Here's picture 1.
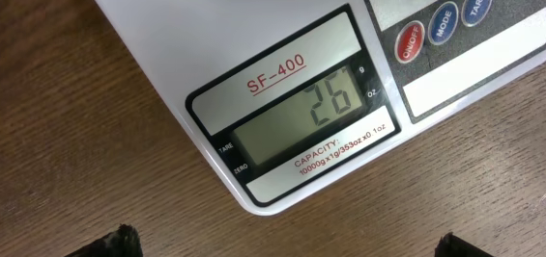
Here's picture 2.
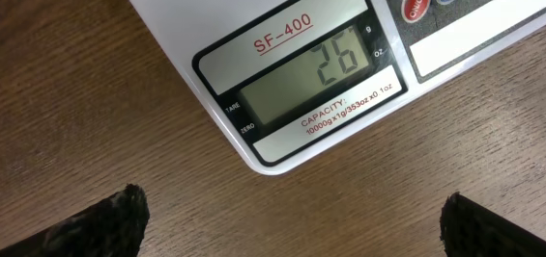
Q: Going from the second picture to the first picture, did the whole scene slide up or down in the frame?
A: down
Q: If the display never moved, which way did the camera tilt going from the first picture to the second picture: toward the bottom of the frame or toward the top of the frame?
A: toward the bottom of the frame
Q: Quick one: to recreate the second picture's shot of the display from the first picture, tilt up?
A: no
